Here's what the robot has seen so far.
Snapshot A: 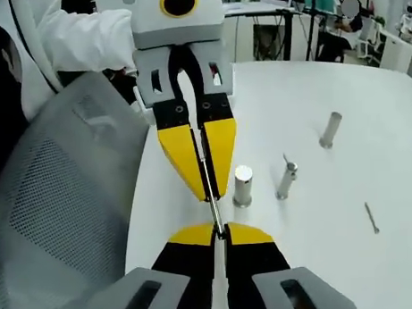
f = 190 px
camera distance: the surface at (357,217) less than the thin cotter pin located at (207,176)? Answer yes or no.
no

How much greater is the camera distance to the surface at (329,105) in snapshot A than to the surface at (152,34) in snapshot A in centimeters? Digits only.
23.3

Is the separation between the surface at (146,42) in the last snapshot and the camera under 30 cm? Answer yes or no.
yes

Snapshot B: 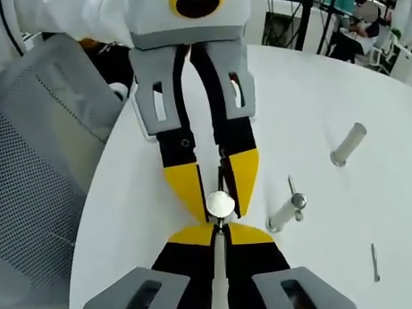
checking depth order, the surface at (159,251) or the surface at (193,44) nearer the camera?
surface at (193,44)

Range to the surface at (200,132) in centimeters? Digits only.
24.9

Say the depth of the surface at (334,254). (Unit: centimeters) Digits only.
14.6

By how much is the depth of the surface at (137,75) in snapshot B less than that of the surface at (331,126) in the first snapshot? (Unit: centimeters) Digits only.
14.2

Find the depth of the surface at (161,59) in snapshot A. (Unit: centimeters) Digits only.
13.5

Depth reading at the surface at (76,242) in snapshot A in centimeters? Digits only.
18.4

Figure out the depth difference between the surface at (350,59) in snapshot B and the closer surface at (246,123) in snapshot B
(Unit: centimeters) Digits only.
142.4

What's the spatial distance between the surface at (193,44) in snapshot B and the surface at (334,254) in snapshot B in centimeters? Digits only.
24.0

